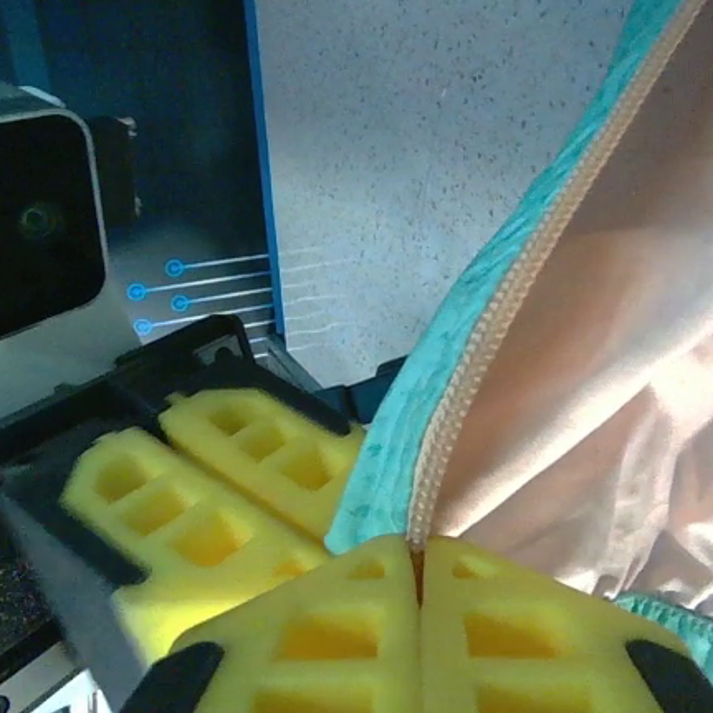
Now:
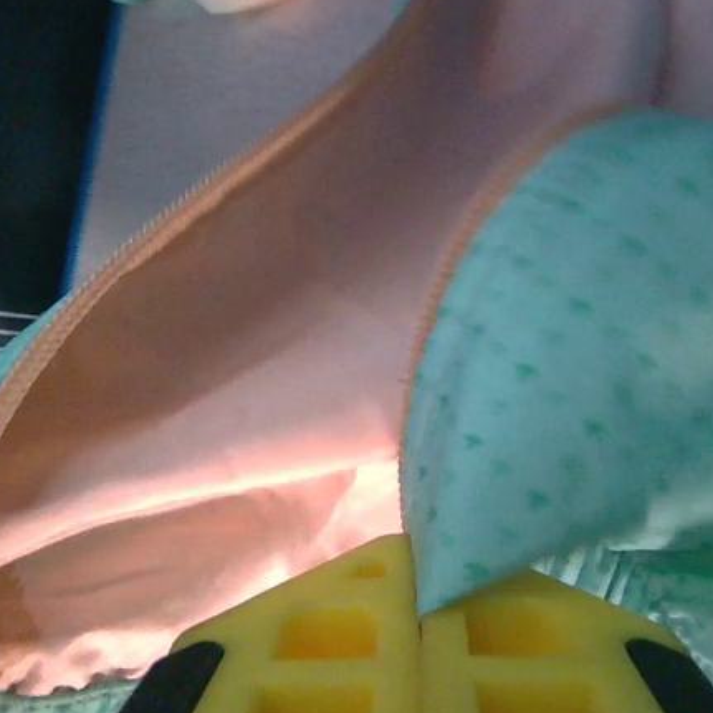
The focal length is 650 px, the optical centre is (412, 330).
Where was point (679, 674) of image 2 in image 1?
on the gripper
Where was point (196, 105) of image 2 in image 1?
out of view
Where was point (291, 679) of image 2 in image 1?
on the gripper
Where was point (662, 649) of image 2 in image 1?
on the gripper
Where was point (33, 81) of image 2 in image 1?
[183, 21]
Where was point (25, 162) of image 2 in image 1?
[200, 108]
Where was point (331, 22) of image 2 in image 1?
out of view
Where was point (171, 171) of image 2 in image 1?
[343, 73]
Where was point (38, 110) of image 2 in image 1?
[196, 49]
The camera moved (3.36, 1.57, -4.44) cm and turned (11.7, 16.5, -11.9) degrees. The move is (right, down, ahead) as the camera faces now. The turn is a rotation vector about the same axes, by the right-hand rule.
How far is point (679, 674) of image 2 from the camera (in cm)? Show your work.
Same point in image 1: it moves with the camera, so can't triangulate
Depth by eye ≈ 5.8 cm
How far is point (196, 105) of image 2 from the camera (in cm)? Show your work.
Same point in image 1: out of view, so can't triangulate
Depth by eye ≈ 43.2 cm
